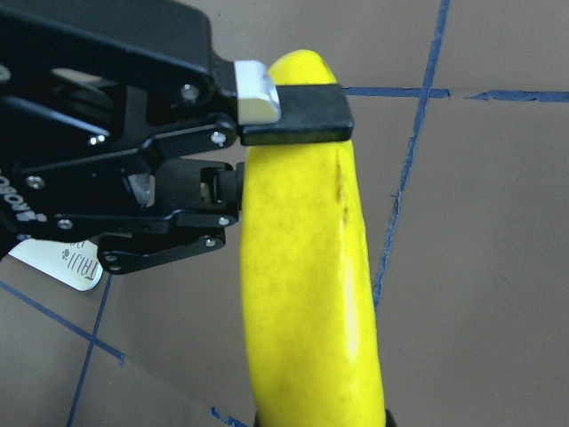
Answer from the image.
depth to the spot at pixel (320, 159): 14 centimeters
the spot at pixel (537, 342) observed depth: 34 centimeters
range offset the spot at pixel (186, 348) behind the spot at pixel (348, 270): 39 centimeters
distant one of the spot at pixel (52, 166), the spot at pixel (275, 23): the spot at pixel (275, 23)
